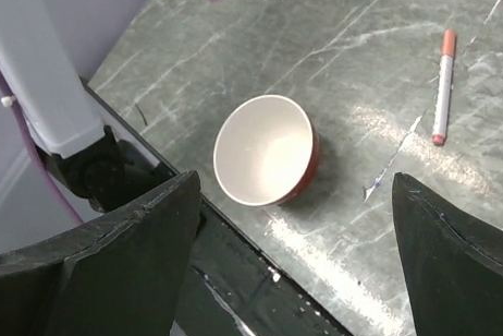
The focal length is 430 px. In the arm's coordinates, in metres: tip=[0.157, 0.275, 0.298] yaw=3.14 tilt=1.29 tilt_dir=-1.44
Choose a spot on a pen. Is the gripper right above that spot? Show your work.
Pen: pixel (449, 37)
Spot straight below the gripper: (442, 257)
Gap right in the picture ≈ 0.034 m
Gap up in the picture ≈ 0.218 m
Picture right, in the arm's axes = (cos(yaw), sin(yaw)) = (cos(3.14), sin(3.14)) = (-1.000, 0.002)
Picture up, in the arm's axes = (-sin(yaw), cos(yaw)) = (-0.002, -1.000)
Move = gap right × picture right + gap up × picture up = 0.034 × (-1.000, 0.002) + 0.218 × (-0.002, -1.000) = (-0.034, -0.218) m
Target = tip + move = (0.157, 0.275) + (-0.034, -0.218) = (0.123, 0.057) m
Length of the move = √((-0.034)² + (-0.218)²) = 0.221 m
Lined up (within 0.02 m)? 0.221 ≥ 0.02, so no
